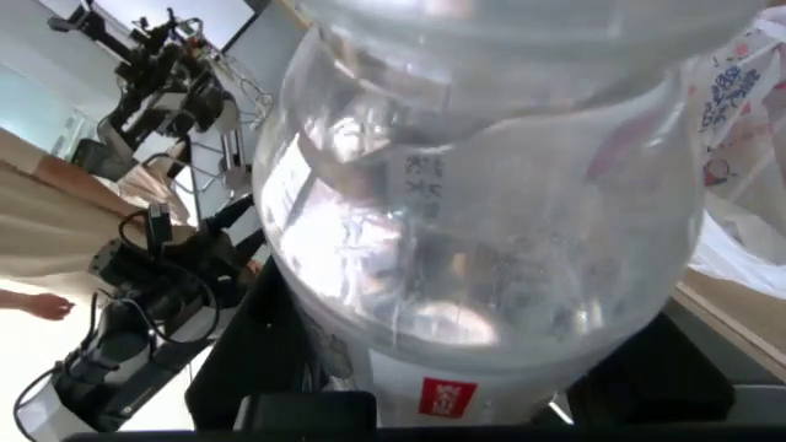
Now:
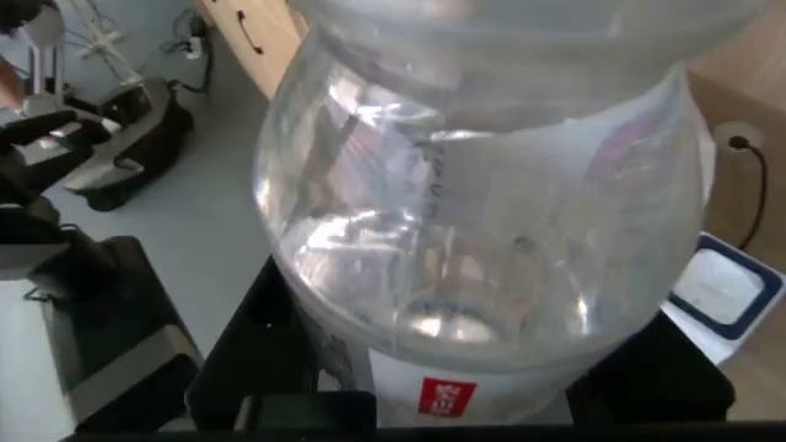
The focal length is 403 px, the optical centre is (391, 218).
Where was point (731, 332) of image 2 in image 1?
out of view
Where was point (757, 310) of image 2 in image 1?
out of view
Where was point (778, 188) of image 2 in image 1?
out of view
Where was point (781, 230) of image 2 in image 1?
out of view
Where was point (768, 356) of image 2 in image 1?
out of view
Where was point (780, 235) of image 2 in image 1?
out of view
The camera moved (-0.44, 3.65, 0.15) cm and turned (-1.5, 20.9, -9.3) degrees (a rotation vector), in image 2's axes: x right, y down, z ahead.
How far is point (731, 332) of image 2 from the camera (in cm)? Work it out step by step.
Same point in image 1: out of view, so can't triangulate
Depth ~ 38.9 cm
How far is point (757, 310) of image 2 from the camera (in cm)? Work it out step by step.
Same point in image 1: out of view, so can't triangulate
Depth ~ 39.3 cm
